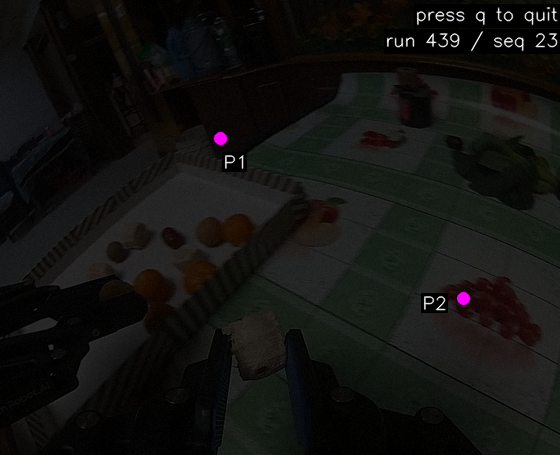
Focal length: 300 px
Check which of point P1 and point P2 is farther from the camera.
Point P1
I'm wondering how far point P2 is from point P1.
5.5ft
